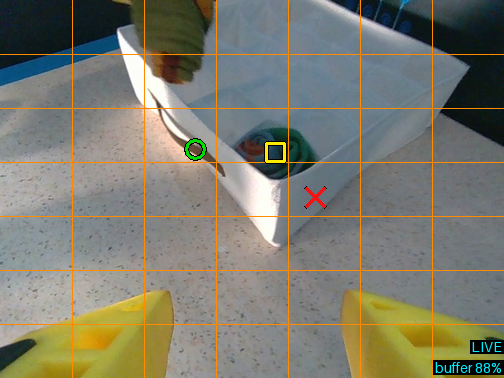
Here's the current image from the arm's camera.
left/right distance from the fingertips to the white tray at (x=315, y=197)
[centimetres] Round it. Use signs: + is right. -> 6
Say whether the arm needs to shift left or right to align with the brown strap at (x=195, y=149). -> left
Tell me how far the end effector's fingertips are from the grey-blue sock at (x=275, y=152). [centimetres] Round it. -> 20
